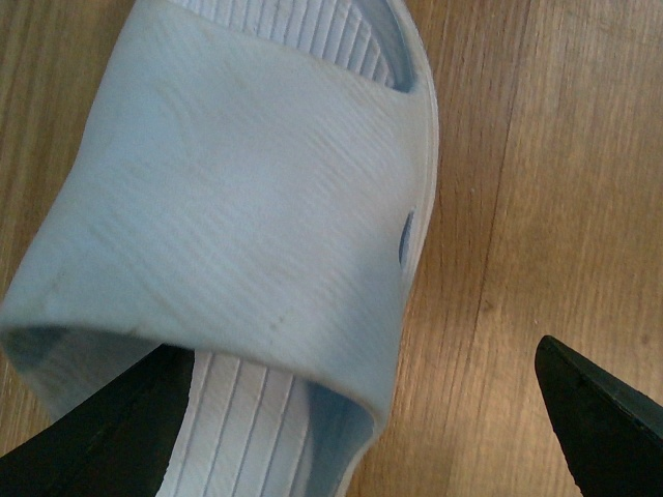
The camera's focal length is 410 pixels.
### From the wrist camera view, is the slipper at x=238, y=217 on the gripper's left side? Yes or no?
yes

